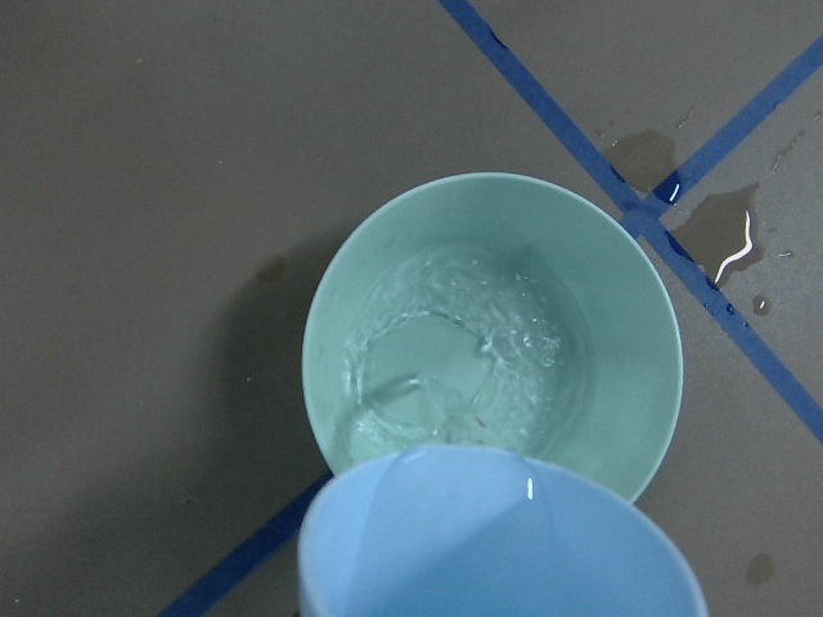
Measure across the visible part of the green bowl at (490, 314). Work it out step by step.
Actual size ≈ 11.9 cm
Edge pixels: (310, 313), (680, 347)
Size in the image = √((680 - 310)² + (347 - 313)²) = 372 px
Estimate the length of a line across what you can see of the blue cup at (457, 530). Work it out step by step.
Actual size ≈ 9.6 cm
Edge pixels: (301, 530), (660, 530)
Size in the image = 660 - 301 = 359 px
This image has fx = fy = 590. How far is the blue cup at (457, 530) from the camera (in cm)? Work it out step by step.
Depth = focal length · actual size / size in the image = 590 · 9.6 / 359 = 15.8 cm
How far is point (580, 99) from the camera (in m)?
0.25
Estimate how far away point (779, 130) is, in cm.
25.9
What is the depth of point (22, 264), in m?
0.22
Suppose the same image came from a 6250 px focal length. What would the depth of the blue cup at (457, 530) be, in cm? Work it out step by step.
Depth = focal length · actual size / size in the image = 6250 · 9.6 / 359 = 167.1 cm
